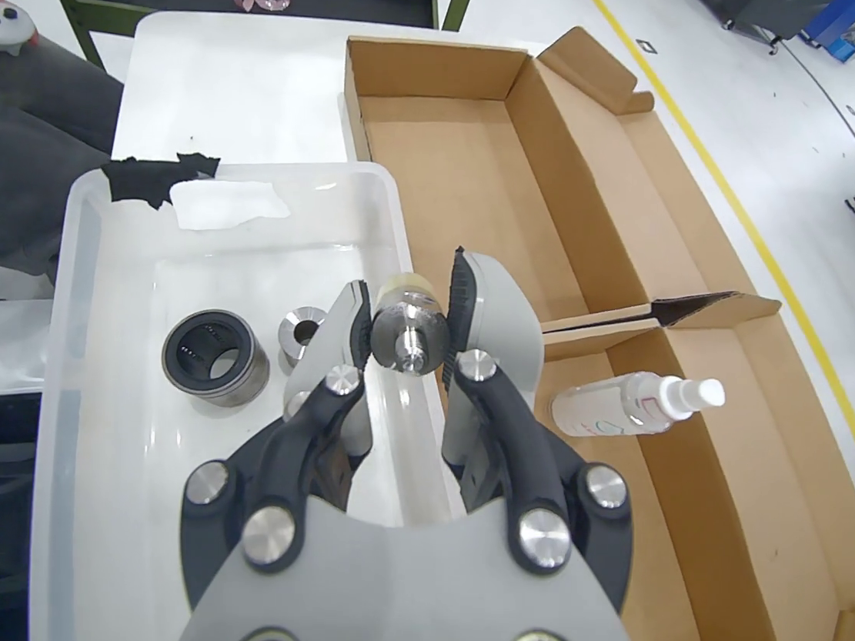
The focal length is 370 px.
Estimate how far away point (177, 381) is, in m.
0.205
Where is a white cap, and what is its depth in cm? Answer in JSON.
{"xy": [686, 395], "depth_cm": 20.5}
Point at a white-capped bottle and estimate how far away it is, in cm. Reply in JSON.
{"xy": [642, 400], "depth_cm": 22.8}
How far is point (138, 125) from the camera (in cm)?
34.5
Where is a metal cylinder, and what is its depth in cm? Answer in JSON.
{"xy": [215, 358], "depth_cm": 27.0}
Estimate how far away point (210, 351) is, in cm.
25.8
